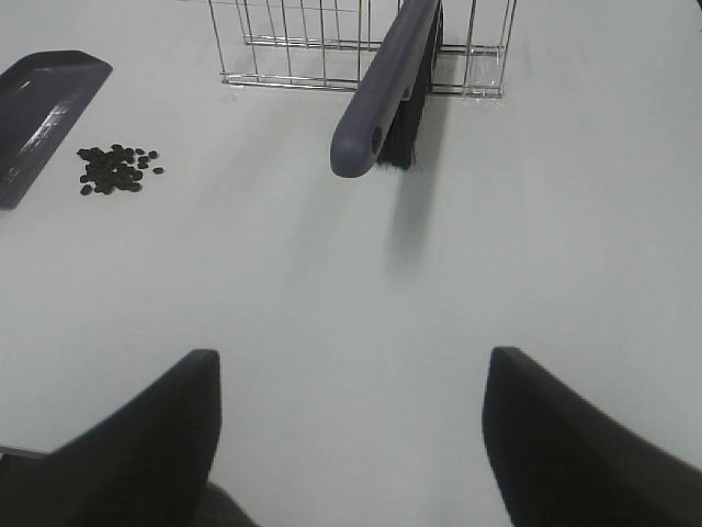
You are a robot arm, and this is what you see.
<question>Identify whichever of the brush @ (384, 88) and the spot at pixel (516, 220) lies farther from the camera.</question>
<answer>The spot at pixel (516, 220).</answer>
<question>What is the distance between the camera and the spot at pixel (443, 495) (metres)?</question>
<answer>0.322 m.</answer>
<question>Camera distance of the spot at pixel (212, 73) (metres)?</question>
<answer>0.605 m.</answer>
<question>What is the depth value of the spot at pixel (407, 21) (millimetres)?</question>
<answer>421 mm.</answer>
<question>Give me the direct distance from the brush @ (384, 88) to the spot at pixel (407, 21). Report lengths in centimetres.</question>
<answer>9.2 cm.</answer>
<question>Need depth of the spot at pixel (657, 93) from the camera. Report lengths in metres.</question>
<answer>0.558 m.</answer>
